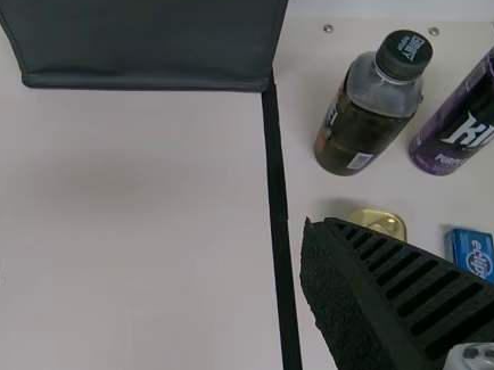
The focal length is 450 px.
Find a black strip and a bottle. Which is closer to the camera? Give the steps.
Black strip: at (285, 273), depth ~ 45.1 cm
Bottle: at (370, 104), depth ~ 39.0 cm
Depths: 39.0 < 45.1
Closer: bottle
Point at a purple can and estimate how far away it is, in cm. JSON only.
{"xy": [478, 112], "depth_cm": 39.9}
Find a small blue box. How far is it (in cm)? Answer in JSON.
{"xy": [472, 255], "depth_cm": 43.0}
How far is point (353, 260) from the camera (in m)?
0.092
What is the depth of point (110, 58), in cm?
50.8
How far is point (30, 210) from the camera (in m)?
0.476
